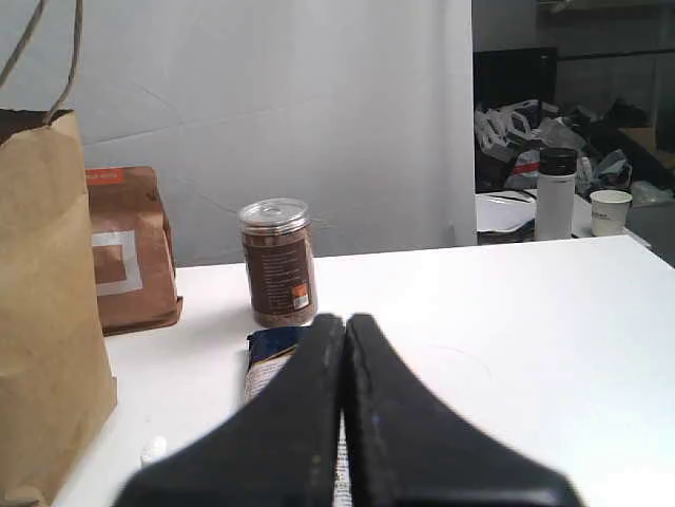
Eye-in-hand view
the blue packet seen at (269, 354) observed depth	0.483 m.
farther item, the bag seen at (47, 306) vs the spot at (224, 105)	The spot at (224, 105).
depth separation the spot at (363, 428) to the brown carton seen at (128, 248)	0.487 m.
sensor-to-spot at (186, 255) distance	1.012 m.
